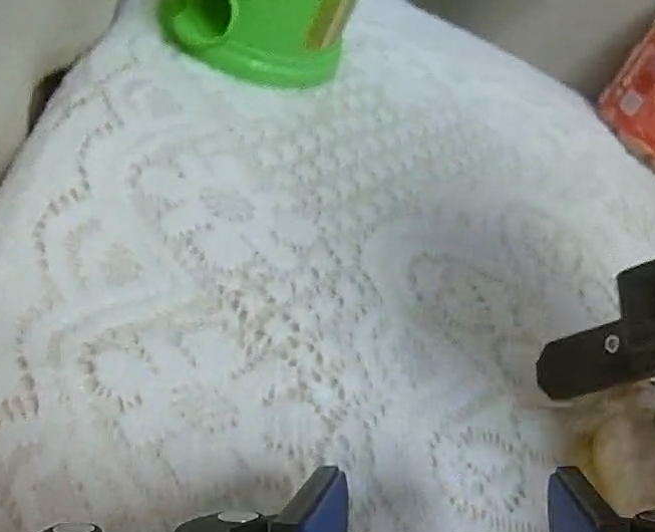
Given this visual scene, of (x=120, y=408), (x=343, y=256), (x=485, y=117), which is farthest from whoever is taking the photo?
(x=485, y=117)

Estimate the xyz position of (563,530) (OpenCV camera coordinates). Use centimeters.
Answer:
(4.0, 4.6, 12.1)

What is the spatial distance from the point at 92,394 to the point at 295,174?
12.3cm

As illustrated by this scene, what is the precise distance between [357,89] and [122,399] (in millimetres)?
200

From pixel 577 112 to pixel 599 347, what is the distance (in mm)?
296

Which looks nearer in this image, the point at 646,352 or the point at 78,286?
the point at 646,352

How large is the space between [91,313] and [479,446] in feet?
0.384

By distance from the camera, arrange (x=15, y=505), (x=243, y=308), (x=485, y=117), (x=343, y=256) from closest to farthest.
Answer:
(x=15, y=505), (x=243, y=308), (x=343, y=256), (x=485, y=117)

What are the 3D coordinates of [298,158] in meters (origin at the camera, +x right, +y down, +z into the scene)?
(-0.011, -0.040, 0.276)

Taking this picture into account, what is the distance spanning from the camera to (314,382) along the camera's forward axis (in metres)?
0.205

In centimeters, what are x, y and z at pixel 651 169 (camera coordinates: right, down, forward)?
(20.1, -6.3, 43.9)

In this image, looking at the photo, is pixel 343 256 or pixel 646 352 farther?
pixel 343 256

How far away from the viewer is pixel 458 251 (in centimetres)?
28.1

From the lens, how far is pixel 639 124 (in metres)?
0.437

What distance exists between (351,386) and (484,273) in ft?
0.301

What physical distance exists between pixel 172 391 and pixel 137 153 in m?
0.090

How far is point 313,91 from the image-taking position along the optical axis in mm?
316

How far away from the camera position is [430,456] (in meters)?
0.205

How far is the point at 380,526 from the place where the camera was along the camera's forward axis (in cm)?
18.2

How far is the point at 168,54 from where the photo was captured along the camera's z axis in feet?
0.944

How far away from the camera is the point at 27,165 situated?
0.215 metres

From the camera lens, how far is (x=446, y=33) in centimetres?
43.6

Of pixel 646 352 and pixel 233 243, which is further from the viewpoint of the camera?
pixel 233 243
